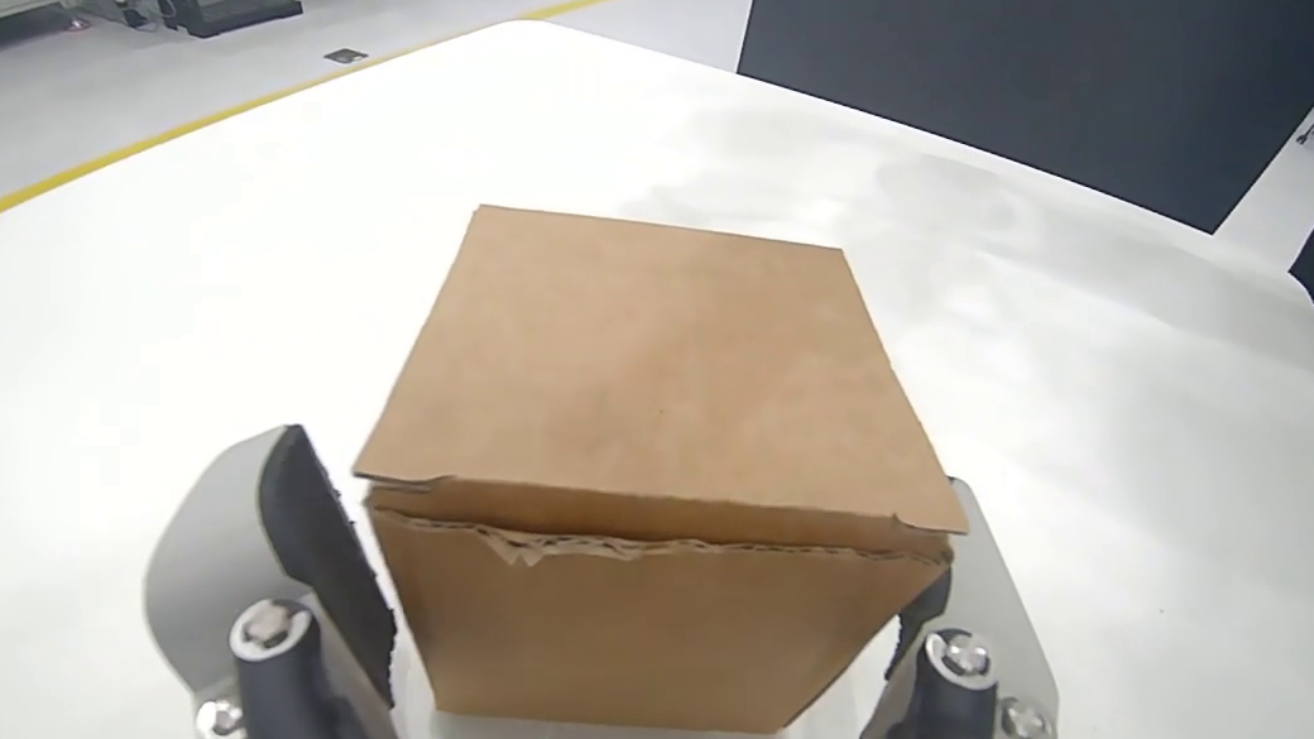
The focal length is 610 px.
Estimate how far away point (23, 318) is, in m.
0.210
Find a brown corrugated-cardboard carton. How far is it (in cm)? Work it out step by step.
Position in the image: (648, 461)
Opposite edges: (366, 448), (961, 513)
Span in the image = sqrt((961 - 366)^2 + (513 - 448)^2) = 599 px
Real span: about 8.6 cm
Depth = focal length * real span / span in the image = 610 * 8.6 / 599 = 8.8 cm
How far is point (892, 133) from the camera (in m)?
0.407
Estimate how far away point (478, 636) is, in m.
0.109
